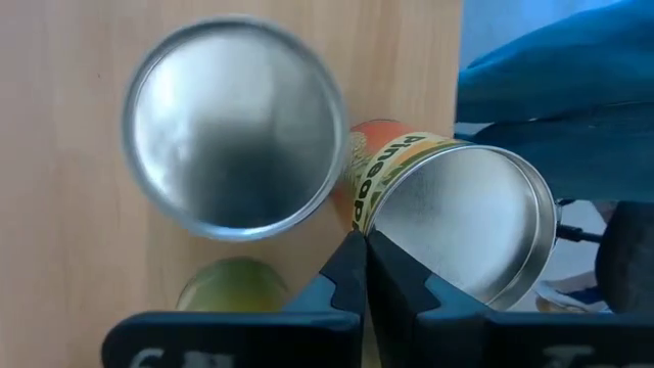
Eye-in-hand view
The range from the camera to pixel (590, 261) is 46 inches.
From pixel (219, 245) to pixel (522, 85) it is 30 inches.
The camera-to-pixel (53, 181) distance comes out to 11 inches.
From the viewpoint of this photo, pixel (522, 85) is 29 inches away.
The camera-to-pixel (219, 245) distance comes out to 8 inches.
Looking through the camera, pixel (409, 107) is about 9 inches away.
